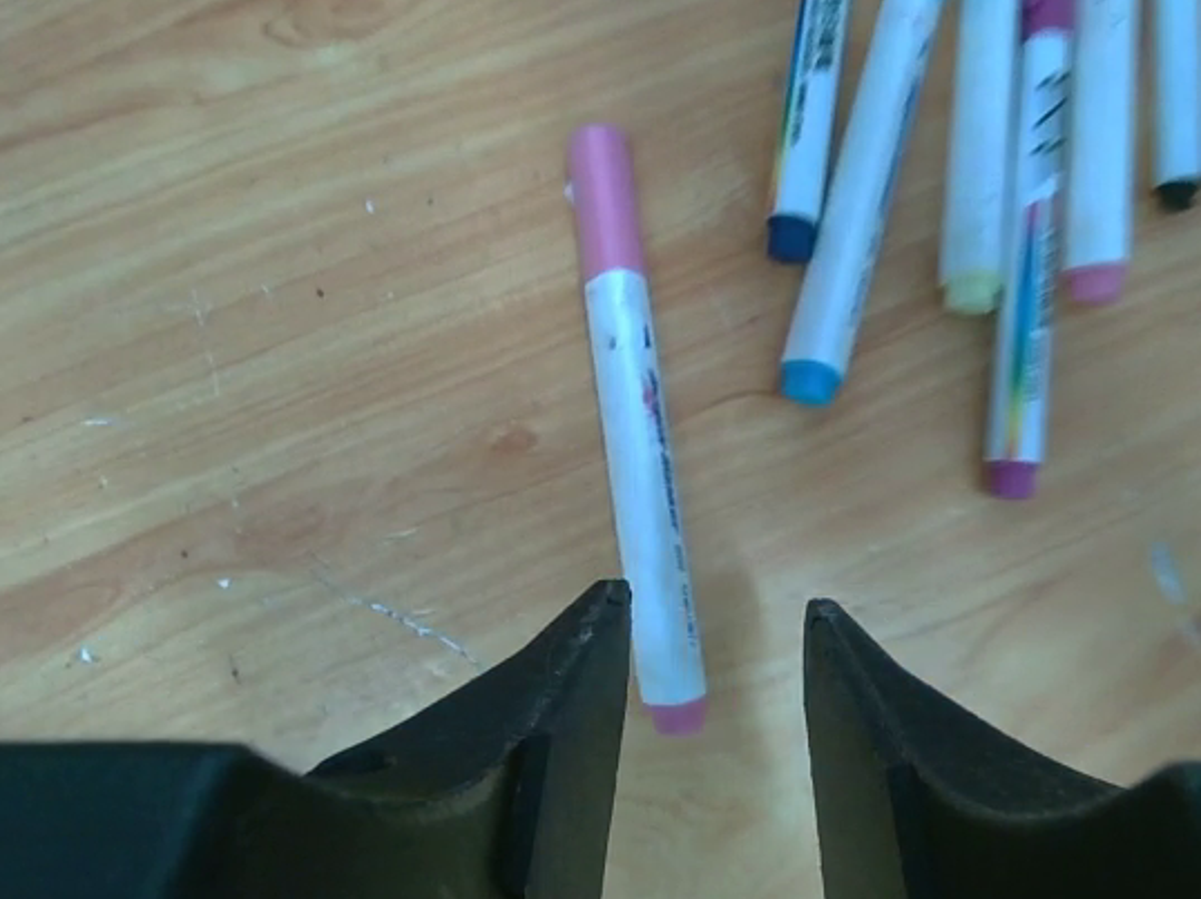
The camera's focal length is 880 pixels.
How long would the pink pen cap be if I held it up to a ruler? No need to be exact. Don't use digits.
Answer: thirty millimetres
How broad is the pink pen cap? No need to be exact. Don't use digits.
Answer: twelve millimetres
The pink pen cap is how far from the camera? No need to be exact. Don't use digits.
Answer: one hundred seventy-five millimetres
